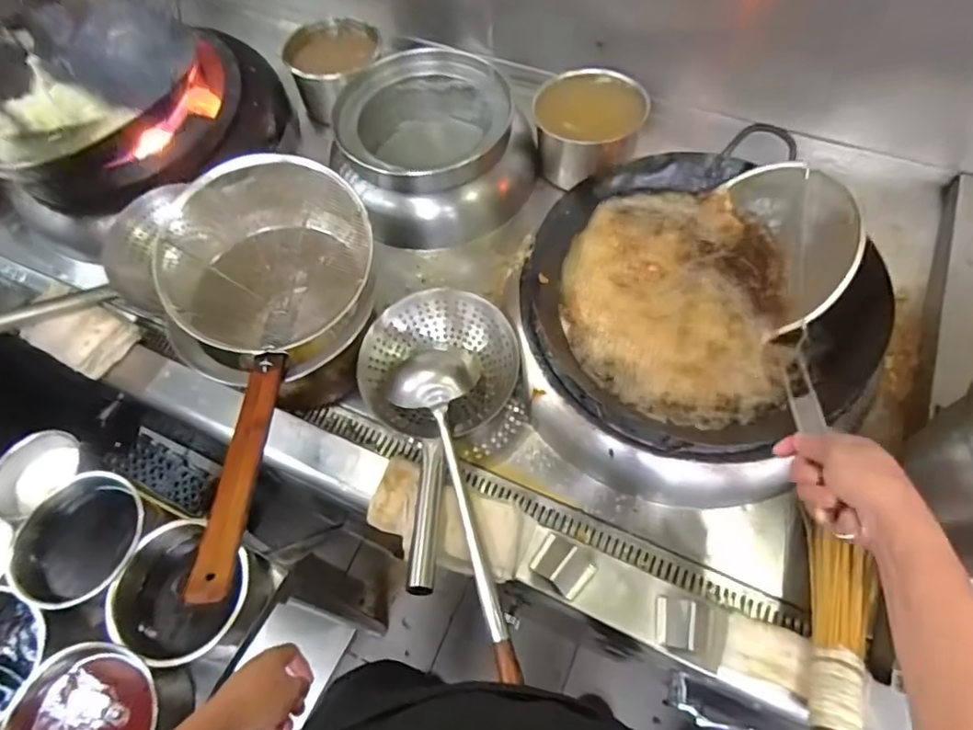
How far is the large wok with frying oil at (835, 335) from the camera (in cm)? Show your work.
Opposite edges: (520, 309), (895, 309)
True span ≈ 48.7 cm
Apparent span = 895 − 520 = 375 px
Focal length ≈ 580 px
Distance from the camera = focal length × true span ÷ apparent span = 580 × 48.7 ÷ 375 = 75.3 cm
